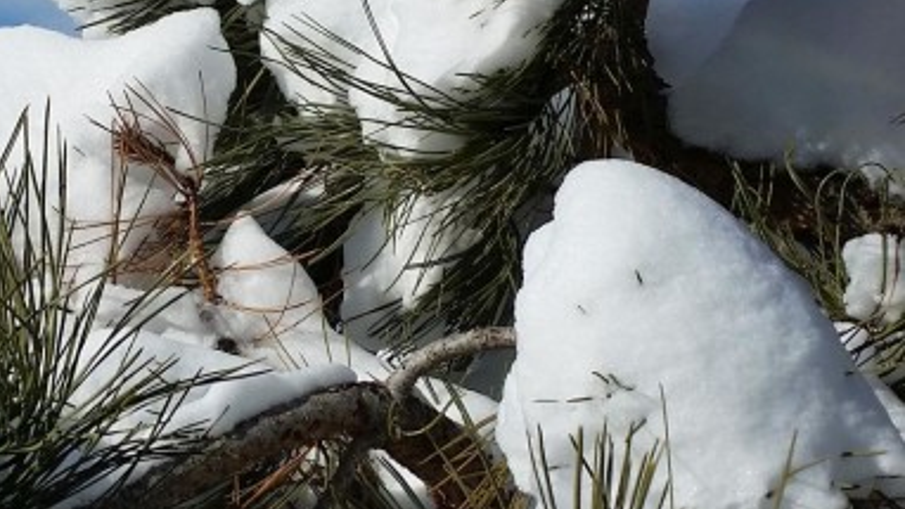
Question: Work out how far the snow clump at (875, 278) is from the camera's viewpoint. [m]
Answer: 1.397 m.

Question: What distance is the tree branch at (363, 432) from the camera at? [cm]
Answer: 134.0 cm.

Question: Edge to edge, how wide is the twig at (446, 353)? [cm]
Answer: 1.4 cm.

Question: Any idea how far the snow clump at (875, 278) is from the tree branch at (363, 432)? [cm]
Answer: 33.9 cm.

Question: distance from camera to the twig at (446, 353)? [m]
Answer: 1.402 m.

